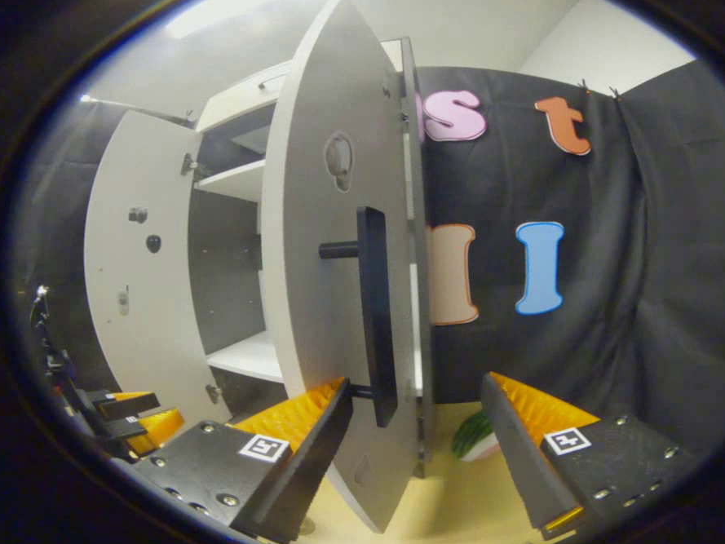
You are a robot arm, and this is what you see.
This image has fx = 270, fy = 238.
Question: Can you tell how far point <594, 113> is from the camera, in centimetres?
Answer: Point <594, 113> sits about 42.6 cm away.

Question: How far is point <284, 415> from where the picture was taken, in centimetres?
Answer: I'd say 10.2 cm.

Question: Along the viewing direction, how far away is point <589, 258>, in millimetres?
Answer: Estimated at 524 mm.

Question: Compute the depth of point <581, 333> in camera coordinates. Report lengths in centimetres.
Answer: Close to 54.3 cm.

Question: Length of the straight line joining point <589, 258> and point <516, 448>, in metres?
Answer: Around 0.743 m, point to point.

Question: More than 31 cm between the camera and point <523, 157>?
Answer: yes

